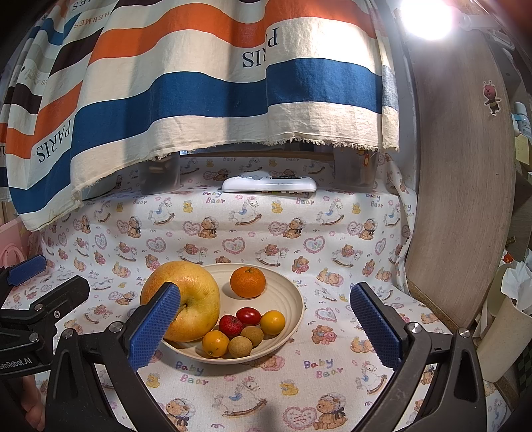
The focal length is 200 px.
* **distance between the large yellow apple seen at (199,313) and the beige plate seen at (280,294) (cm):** 13.2
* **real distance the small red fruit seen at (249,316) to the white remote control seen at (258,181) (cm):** 18.4
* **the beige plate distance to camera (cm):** 27.7
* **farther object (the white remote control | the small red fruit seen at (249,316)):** white remote control
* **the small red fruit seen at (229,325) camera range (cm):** 19.3
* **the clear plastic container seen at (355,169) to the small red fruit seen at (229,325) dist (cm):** 30.1
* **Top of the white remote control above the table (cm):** 16.3
